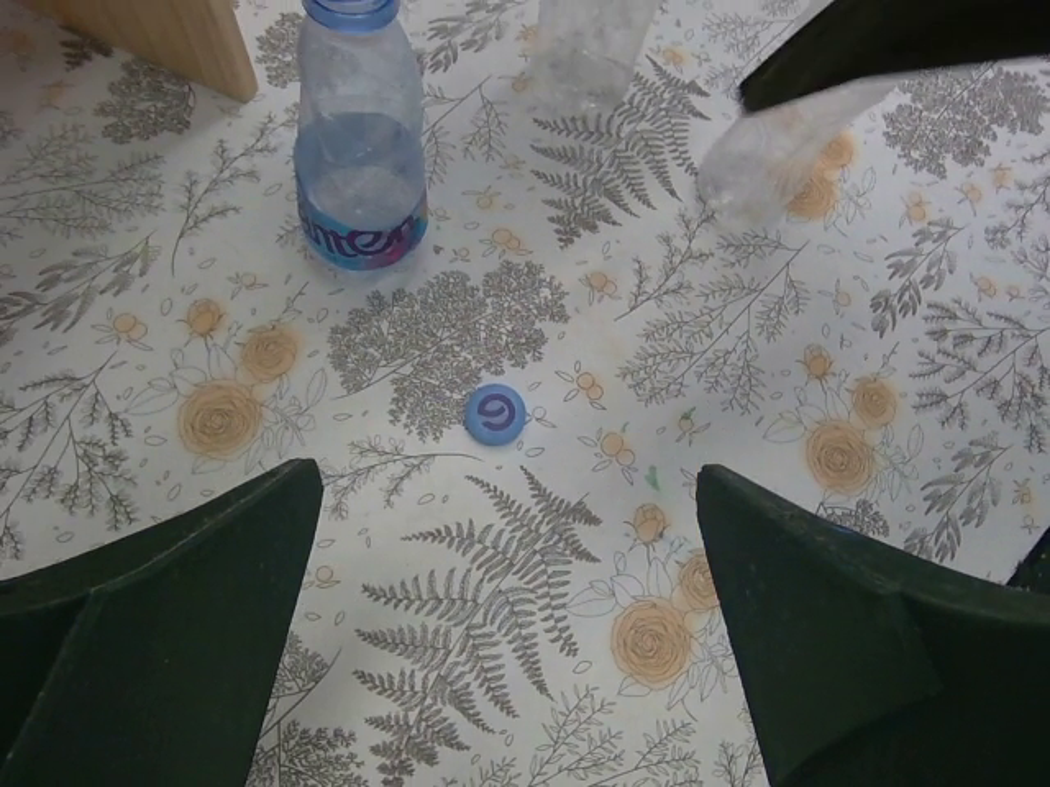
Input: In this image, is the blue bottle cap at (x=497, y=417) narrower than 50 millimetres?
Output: Yes
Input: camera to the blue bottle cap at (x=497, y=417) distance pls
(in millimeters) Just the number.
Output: 323
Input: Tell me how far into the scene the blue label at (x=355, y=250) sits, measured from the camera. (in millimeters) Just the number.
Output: 297
